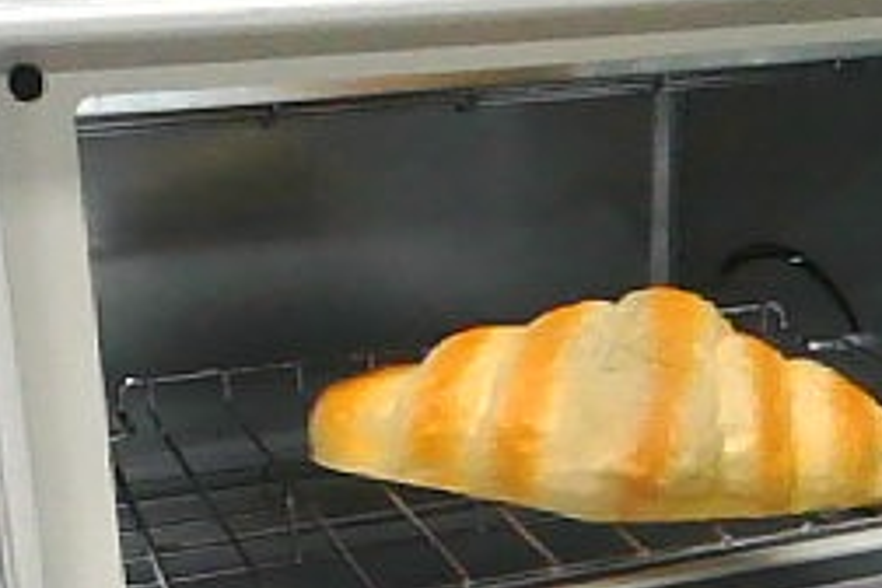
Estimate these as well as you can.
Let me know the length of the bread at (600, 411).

Approximately 14.3 cm.

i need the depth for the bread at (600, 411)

Approximately 41.0 cm.

